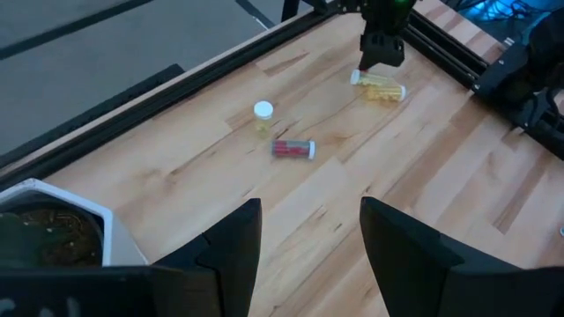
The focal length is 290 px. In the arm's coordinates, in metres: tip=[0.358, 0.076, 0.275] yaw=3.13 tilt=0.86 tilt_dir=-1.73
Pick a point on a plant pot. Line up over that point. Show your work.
Plant pot: at (44, 224)
Going straight down, the gripper lands at: (255, 282)
Error right in the picture ≈ -0.179 m
Error up in the picture ≈ 0.027 m
Picture right, in the arm's axes = (cos(yaw), sin(yaw)) = (cos(3.13), sin(3.13)) = (-1.000, 0.012)
Picture up, in the arm's axes = (-sin(yaw), cos(yaw)) = (-0.012, -1.000)
Move = error right × picture right + error up × picture up = -0.179 × (-1.000, 0.012) + 0.027 × (-0.012, -1.000) = (0.179, -0.029) m
Goal = tip + move = (0.358, 0.076) + (0.179, -0.029) = (0.537, 0.047) m
Distance to move = √(0.179² + (-0.029)²) = 0.181 m
Already lined up (within 0.02 m)? 0.181 ≥ 0.02, so no
